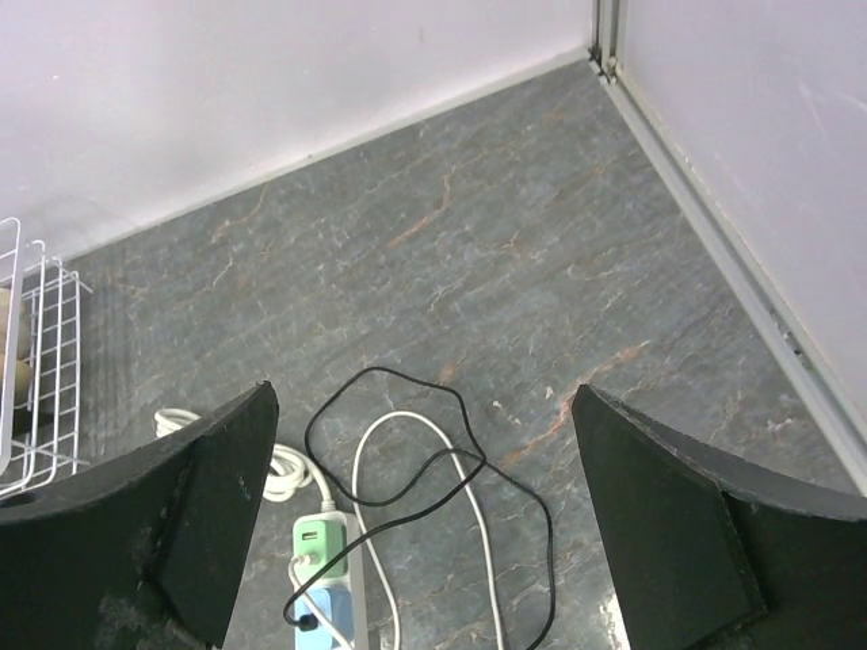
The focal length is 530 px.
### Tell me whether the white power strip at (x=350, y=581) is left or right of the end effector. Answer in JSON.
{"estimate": "left"}

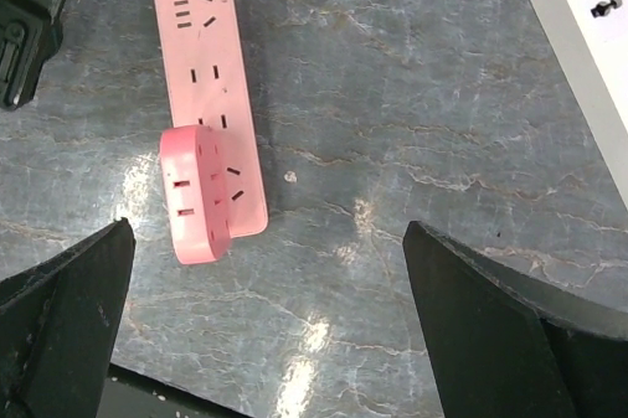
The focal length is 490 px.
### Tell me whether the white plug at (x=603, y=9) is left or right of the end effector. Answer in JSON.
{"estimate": "right"}

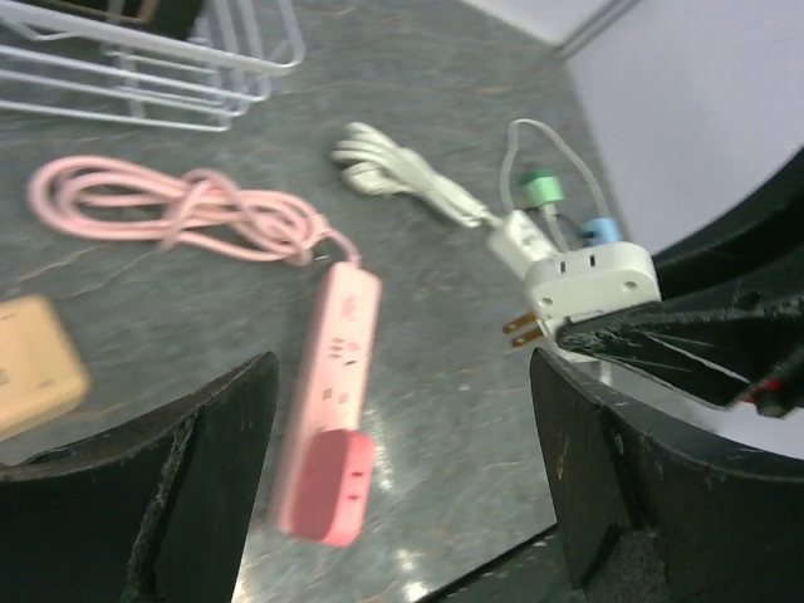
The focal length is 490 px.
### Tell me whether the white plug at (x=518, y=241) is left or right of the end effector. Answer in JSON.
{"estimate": "right"}

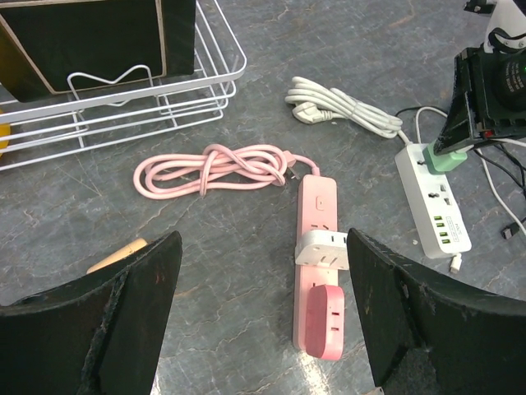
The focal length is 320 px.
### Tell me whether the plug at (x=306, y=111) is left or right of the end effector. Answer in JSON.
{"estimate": "right"}

